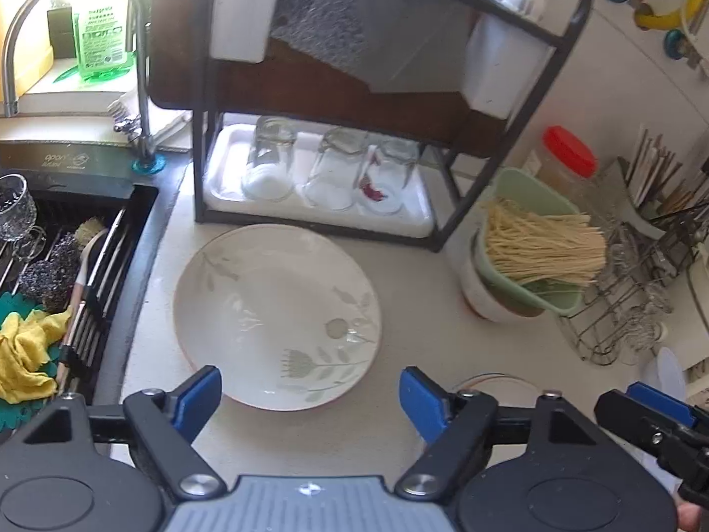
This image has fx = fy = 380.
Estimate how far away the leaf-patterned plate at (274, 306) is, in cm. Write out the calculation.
Real span ≈ 18.5 cm
Edges: (200, 250), (355, 383)
Span in the image = √((355 − 200)² + (383 − 250)²) = 204 px
Depth = focal length × real span / span in the image = 380 × 18.5 / 204 = 34.5 cm
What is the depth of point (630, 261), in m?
0.376
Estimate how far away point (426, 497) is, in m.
0.056
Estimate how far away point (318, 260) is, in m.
0.375
